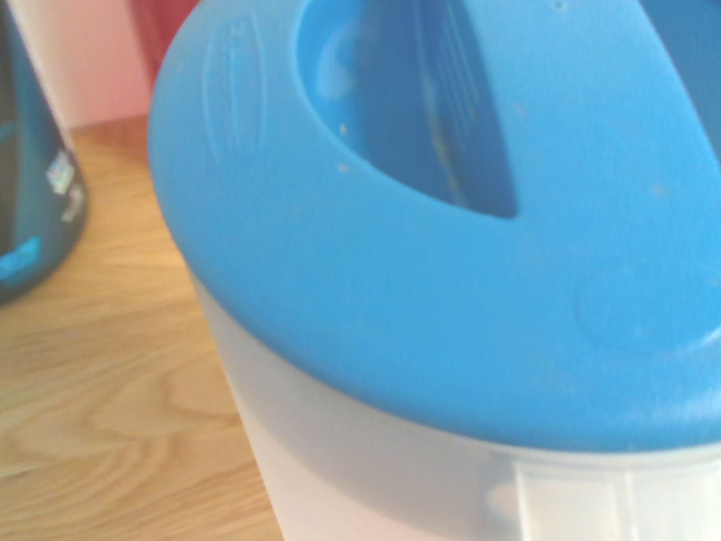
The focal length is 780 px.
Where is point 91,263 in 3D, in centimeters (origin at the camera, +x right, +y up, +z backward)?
(-15.7, 0.4, -45.9)

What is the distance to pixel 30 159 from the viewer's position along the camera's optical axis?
40.3 cm

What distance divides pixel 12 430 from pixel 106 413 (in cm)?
4.4

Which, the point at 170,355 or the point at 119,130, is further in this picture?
the point at 119,130

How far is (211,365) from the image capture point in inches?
16.02

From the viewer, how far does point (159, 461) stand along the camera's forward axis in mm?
369

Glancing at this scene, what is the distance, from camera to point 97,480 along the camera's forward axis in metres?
0.362

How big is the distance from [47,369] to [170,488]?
0.104 metres

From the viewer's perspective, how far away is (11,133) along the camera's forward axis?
385 millimetres

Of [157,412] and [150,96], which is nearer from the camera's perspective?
[157,412]

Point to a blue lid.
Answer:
(478, 220)

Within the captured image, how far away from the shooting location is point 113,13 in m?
0.505

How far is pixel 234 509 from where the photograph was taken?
13.94 inches

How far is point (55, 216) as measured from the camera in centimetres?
43.3

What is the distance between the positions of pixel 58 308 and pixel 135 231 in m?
0.067

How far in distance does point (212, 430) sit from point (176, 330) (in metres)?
0.067

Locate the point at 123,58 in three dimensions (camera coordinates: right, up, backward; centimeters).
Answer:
(-16.0, 14.3, -52.9)

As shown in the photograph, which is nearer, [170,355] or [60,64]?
[170,355]
